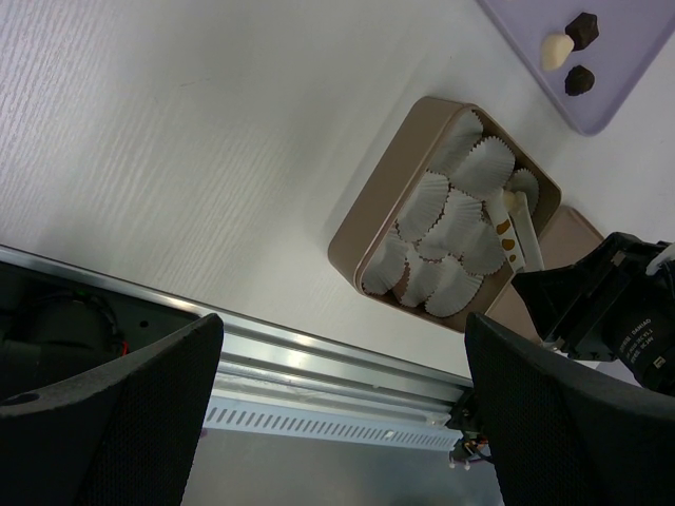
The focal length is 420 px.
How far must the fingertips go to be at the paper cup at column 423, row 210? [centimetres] 25.0cm.
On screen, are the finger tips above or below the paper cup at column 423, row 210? Below.
